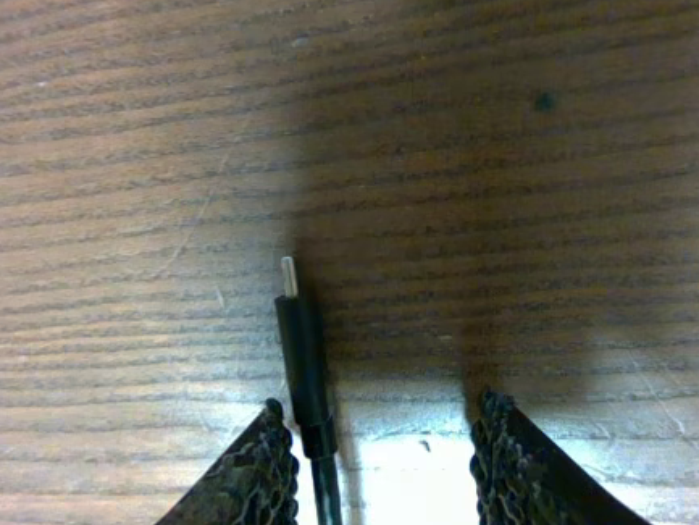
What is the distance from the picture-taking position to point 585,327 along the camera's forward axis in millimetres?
92

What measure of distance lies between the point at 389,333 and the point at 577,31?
0.060 m

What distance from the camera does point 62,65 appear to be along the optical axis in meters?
0.099

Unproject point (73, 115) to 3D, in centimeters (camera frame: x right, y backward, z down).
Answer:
(-5.2, -10.1, -2.8)

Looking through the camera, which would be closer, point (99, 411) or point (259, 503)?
point (259, 503)

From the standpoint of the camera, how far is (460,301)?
0.095 meters

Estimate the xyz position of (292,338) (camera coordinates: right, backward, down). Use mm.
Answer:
(-10, -97, 14)

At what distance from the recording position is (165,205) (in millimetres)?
101

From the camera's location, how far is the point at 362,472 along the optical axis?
107mm

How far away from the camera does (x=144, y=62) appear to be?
96mm

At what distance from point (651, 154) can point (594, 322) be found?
3.0cm

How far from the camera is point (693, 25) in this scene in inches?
3.09

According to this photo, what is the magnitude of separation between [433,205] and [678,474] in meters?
0.068

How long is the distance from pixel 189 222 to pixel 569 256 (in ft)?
0.229

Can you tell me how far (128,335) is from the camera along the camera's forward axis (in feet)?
0.359

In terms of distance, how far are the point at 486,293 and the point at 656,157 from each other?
0.117 feet

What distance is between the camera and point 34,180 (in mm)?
105

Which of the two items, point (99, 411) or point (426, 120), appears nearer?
point (426, 120)

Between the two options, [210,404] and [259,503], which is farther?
[210,404]

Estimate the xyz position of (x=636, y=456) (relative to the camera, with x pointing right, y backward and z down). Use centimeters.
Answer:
(5.4, -9.5, 3.6)

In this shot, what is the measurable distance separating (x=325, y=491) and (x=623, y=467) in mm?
57
